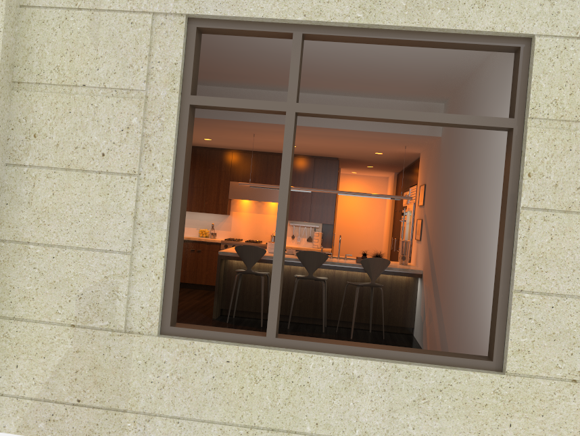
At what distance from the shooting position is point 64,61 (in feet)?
13.7

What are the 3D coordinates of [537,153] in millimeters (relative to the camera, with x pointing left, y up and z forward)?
(-1588, 415, 3835)

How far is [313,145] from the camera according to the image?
367 inches

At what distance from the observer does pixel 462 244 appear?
5511 mm

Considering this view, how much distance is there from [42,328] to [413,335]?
5.28 metres

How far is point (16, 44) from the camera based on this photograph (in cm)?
422

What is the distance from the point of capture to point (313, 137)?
8.43 meters

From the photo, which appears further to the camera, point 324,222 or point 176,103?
point 324,222

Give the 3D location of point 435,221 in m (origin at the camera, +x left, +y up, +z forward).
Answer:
(-1.74, -0.04, 7.19)

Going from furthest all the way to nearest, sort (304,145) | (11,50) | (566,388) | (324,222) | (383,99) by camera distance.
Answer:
1. (324,222)
2. (304,145)
3. (383,99)
4. (11,50)
5. (566,388)

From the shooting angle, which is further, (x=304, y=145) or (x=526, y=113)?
(x=304, y=145)

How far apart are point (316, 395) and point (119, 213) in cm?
181

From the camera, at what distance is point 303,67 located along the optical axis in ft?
20.1

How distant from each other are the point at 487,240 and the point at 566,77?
136 cm

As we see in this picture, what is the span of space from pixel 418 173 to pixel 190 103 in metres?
5.98

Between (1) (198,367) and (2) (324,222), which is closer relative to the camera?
(1) (198,367)

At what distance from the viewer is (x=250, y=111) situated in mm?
4206

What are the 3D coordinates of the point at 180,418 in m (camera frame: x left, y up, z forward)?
(0.74, -1.35, 4.08)

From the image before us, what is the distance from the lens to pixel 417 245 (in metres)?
8.54

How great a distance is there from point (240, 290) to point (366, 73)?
362cm

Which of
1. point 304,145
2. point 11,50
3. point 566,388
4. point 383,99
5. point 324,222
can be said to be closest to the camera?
point 566,388

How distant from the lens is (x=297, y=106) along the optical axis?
407 cm

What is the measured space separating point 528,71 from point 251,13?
1874 mm
